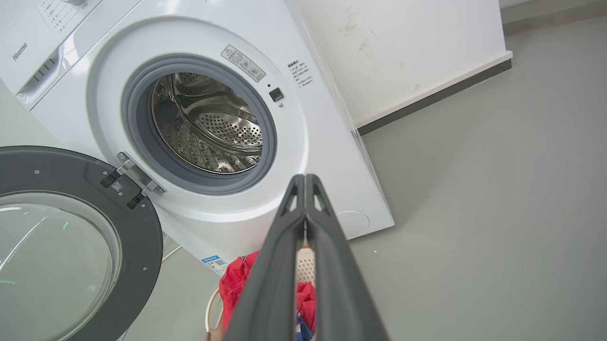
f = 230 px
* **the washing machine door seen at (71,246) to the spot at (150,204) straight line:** 17.0 cm
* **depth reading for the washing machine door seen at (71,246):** 46.2 cm
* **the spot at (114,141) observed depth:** 54.5 cm
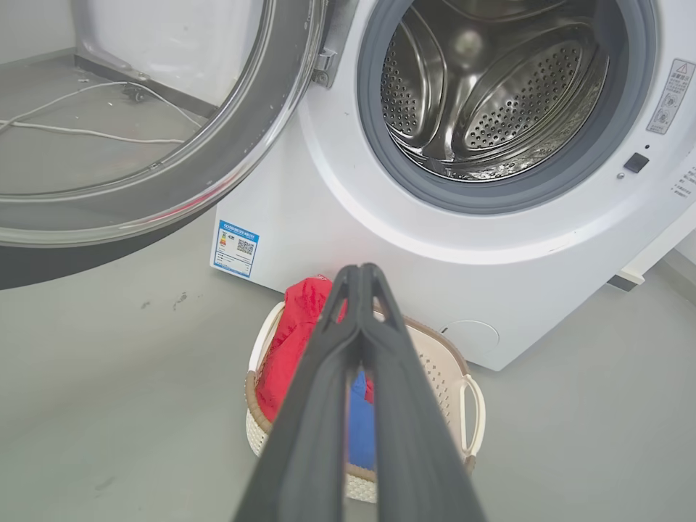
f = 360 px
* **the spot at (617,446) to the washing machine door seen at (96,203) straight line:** 97.5 cm
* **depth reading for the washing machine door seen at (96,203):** 28.1 cm
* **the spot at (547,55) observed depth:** 64.3 cm
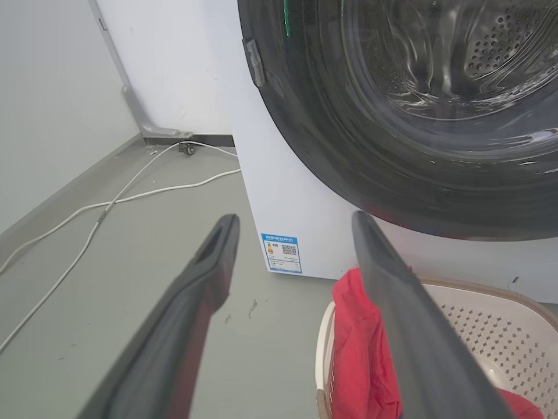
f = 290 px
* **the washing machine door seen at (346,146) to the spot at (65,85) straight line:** 96.1 cm
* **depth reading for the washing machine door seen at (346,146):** 33.6 cm
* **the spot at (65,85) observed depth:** 89.2 cm
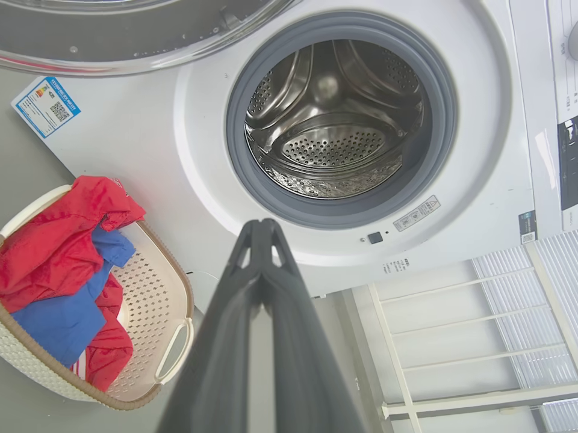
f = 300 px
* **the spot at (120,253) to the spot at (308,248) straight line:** 33.3 cm
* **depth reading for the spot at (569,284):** 141.4 cm
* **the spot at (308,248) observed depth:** 59.0 cm
